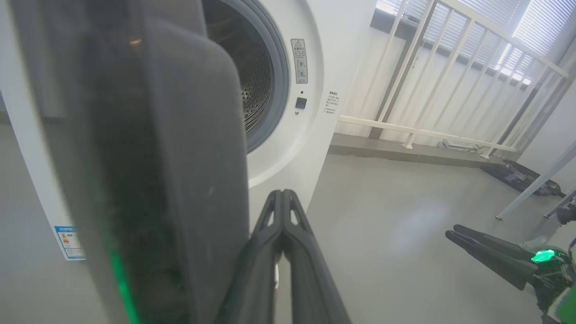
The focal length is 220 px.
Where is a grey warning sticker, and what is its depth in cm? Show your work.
Position in the image: (299, 60)
Opposite edges: (297, 39), (303, 83)
Apparent span = √((303 - 297)² + (83 - 39)²) = 44 px
Real span ≈ 8.2 cm
Depth = focal length × real span / apparent span = 220 × 8.2 / 44 = 41.0 cm
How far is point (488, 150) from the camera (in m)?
1.754
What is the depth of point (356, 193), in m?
1.085
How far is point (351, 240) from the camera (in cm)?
78.4
